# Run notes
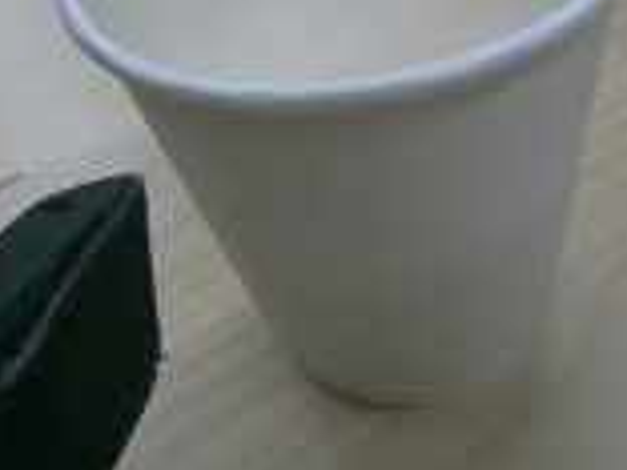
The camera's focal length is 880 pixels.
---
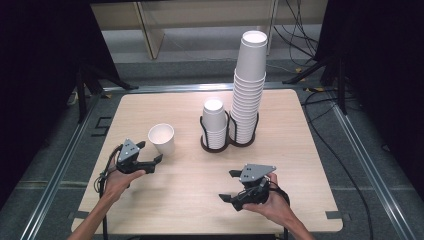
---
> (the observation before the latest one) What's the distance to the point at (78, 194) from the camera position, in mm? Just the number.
93
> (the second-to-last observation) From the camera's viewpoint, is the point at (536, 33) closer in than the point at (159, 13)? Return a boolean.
True
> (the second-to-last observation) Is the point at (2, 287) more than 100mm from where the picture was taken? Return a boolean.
False
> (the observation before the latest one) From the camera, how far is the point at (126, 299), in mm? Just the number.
92
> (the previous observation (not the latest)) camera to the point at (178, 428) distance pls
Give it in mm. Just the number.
182
